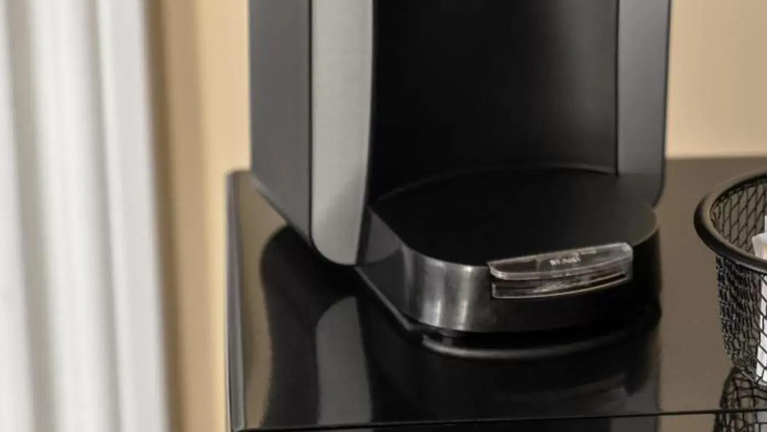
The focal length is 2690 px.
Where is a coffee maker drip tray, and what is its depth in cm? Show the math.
Location: (512, 253)
Endpoints: (365, 253), (655, 250)
Size in the image = √((655 - 365)² + (253 - 250)²) = 290 px
True size ≈ 11.1 cm
Distance from the camera = focal length × true size / size in the image = 2690 × 11.1 / 290 = 103.0 cm
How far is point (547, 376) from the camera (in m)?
0.993
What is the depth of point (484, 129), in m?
1.084
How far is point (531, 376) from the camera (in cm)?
99.2
